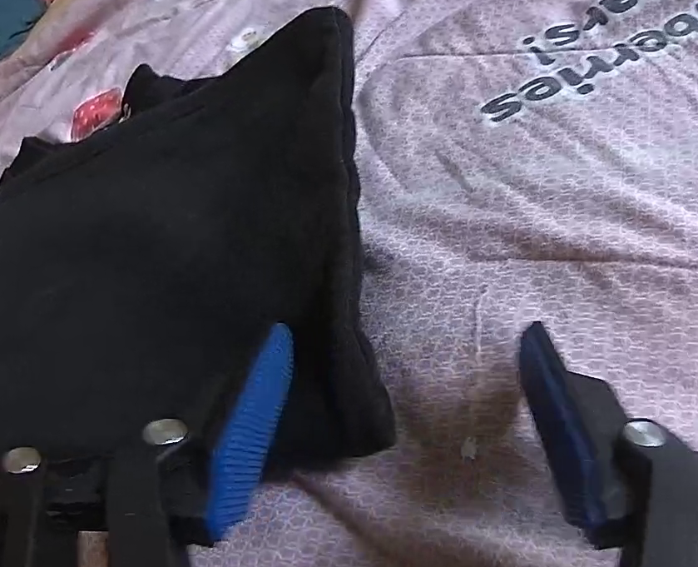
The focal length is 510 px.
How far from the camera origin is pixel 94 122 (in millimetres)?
361

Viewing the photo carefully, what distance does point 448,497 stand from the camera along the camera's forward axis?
0.122 metres

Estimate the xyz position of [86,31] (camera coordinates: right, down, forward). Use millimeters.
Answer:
(-340, -296, 521)

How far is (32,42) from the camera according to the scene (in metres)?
0.521

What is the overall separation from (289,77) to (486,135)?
0.318 ft

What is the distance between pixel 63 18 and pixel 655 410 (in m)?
0.698

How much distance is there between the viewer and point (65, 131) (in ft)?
1.212

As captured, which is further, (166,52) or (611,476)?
(166,52)

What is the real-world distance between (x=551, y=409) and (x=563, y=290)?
0.186ft

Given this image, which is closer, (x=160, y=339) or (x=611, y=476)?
(x=611, y=476)

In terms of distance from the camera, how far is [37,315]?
0.202m

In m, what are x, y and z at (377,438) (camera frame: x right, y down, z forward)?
(0.007, 0.041, 0.130)

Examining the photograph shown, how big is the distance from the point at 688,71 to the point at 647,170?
0.199ft

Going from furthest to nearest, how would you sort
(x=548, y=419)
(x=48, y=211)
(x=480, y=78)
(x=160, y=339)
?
(x=48, y=211) → (x=480, y=78) → (x=160, y=339) → (x=548, y=419)

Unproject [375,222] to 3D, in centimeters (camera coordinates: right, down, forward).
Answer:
(0.9, -2.2, 18.1)

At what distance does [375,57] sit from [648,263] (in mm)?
175

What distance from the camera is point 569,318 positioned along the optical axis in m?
0.133

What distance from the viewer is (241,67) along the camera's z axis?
0.246 metres

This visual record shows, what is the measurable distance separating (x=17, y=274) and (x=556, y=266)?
25.3 centimetres

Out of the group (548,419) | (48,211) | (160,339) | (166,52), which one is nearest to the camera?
(548,419)

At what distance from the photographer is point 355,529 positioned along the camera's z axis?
0.422 feet

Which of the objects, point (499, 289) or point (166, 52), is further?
point (166, 52)

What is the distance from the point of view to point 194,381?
155 millimetres
